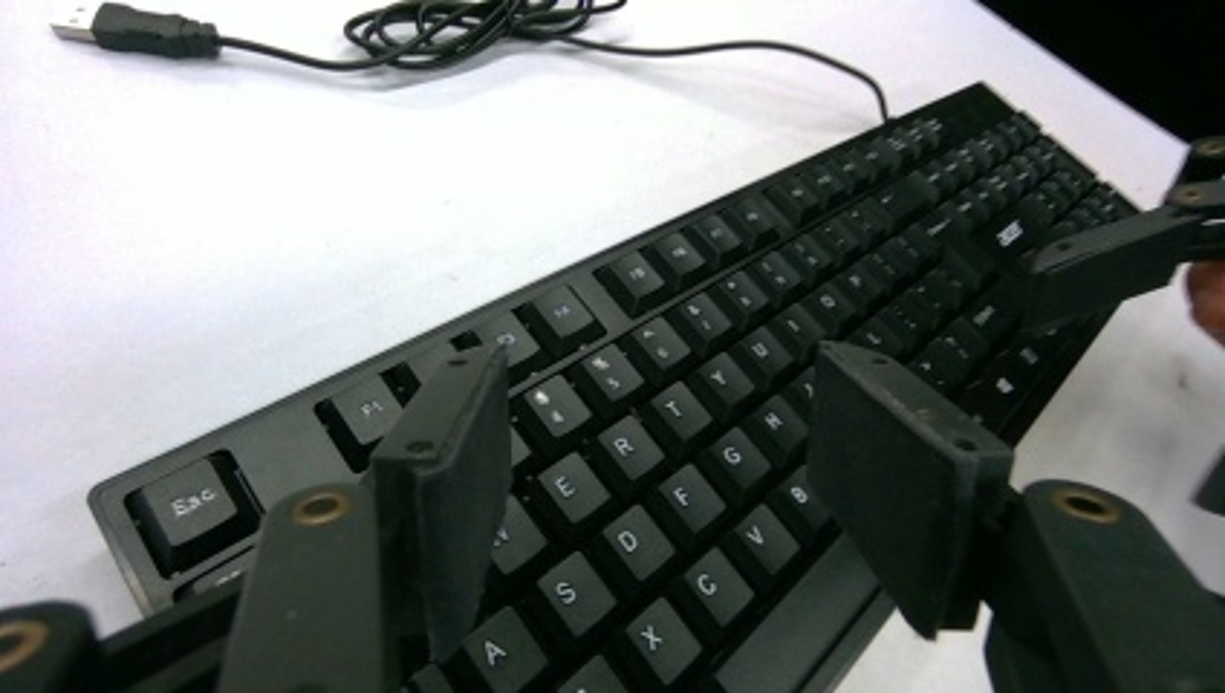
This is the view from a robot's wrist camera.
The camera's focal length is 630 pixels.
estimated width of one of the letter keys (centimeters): 1.5
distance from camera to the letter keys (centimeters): 16.7
